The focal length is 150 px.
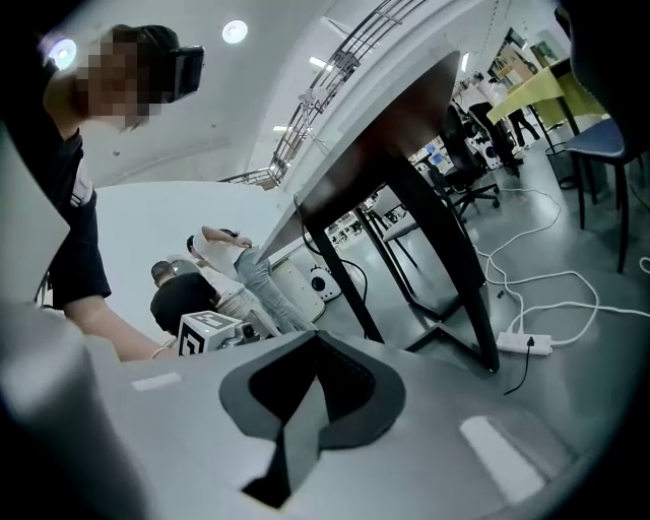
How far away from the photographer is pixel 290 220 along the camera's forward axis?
12.58 inches

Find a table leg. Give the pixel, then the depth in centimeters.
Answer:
[451, 245], 27.3 centimeters

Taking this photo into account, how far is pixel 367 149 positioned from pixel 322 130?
3546mm

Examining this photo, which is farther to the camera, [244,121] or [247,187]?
[244,121]

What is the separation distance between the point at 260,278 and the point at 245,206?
60.85 inches

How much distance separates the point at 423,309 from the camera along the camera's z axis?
73.4 centimetres

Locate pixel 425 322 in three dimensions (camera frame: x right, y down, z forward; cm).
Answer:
(54.2, 35.1, 67.7)

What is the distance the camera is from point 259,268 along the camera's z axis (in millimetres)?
1044

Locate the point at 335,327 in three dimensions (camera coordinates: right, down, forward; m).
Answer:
(0.125, 0.625, 1.255)

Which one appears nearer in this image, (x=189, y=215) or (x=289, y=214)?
(x=289, y=214)

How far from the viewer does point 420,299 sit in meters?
0.83

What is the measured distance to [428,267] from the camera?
104.7cm

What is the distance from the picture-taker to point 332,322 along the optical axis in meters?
1.36

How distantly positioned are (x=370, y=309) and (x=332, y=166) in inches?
45.23

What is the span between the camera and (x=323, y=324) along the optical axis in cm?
140.3

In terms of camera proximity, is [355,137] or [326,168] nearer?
[355,137]

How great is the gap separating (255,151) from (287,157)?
7.119 feet

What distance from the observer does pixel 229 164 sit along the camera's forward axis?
504.2 centimetres

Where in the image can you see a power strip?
(525,344)
